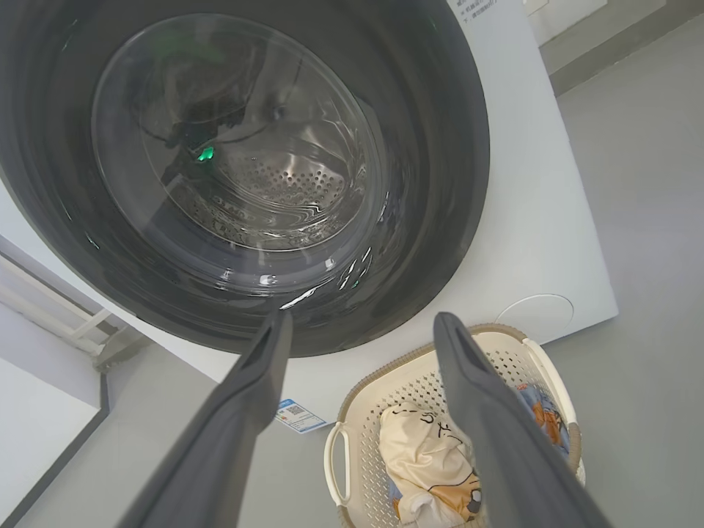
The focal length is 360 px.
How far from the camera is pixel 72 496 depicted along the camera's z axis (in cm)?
114.3

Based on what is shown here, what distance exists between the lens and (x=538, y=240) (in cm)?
42.2

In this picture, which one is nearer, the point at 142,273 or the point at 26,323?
the point at 142,273

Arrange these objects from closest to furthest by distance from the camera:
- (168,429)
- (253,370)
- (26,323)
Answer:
(253,370) → (168,429) → (26,323)

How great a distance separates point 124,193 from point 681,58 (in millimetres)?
1200

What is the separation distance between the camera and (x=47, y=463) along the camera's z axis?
1.340 metres

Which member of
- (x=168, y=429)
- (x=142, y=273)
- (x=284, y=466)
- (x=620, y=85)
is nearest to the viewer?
(x=142, y=273)

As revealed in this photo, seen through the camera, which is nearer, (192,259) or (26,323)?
(192,259)

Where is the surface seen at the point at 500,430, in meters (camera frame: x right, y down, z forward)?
(0.029, 0.033, 0.068)

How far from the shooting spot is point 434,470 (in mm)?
434

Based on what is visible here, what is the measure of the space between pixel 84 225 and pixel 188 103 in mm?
180

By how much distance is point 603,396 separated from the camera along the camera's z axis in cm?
45.6

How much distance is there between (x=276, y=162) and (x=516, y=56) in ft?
0.836

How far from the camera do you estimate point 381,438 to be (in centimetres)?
49.2

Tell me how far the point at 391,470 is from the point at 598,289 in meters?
0.365

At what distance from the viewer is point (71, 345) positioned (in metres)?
1.746

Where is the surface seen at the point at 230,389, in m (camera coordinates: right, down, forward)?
(-0.026, 0.027, 0.076)

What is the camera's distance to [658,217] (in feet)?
1.960

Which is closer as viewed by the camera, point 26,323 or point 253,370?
point 253,370

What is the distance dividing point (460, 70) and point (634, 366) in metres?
0.443

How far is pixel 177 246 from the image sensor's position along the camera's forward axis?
1.510 feet

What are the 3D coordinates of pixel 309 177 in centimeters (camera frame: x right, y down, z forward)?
(-4.9, -10.0, 42.7)

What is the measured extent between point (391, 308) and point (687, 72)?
3.060 ft
